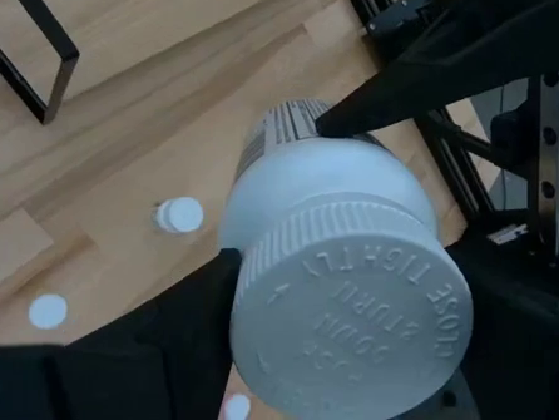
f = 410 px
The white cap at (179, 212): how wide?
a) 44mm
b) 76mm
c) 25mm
a
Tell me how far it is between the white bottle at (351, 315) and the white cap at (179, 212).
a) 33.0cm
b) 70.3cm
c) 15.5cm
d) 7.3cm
a
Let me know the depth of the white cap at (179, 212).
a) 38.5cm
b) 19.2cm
a
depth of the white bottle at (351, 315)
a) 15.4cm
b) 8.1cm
b
